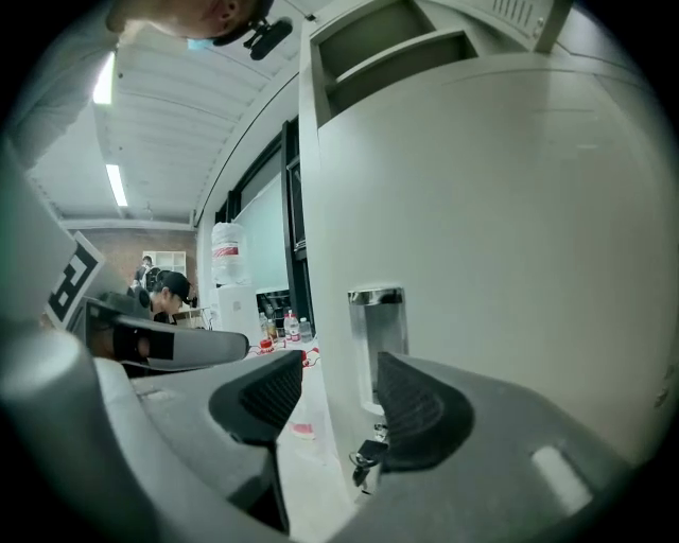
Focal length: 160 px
[request] Say how much deeper the point at <236, 228> sits than the point at <340, 272>. In inches, please. Just the number.
[reply] 36.7
[request] Can you tell if the point at <257, 335> is more than 20 inches away from the camera?
[reply] yes
[request] Need to know the nearer one: the point at <318, 199> or the point at <265, 248>.
[reply] point at <318, 199>
